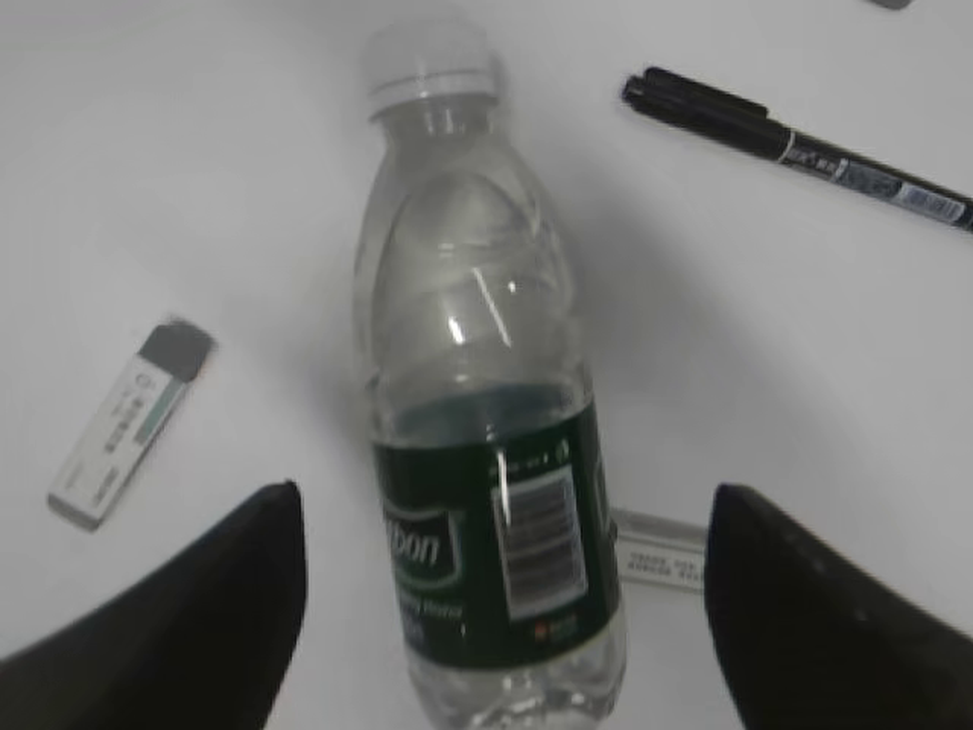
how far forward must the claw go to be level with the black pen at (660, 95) ~13.2 centimetres
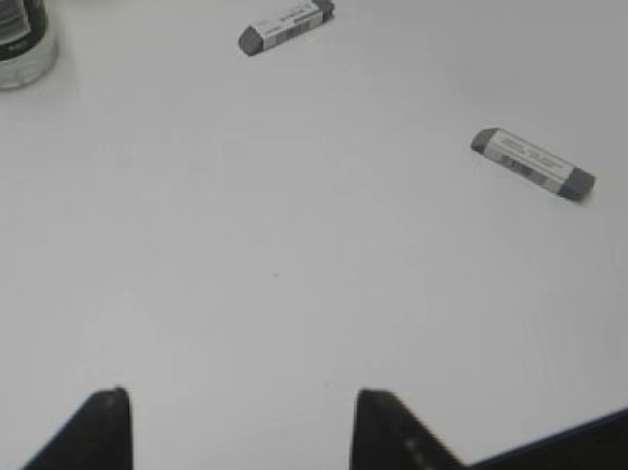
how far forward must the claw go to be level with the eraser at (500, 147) ~31.0 centimetres
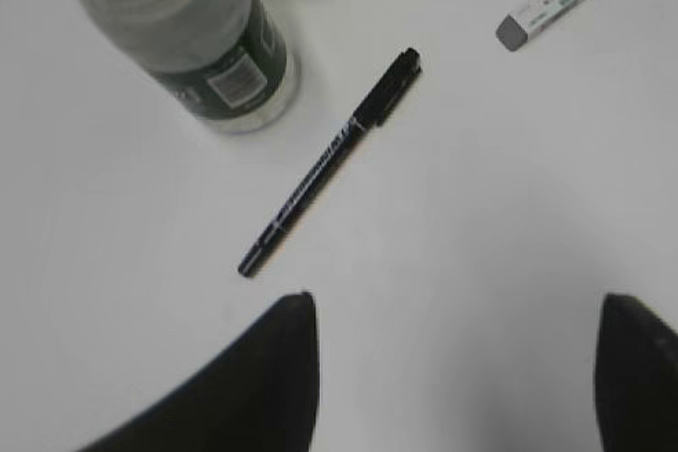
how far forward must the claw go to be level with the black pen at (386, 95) ~23.8 centimetres
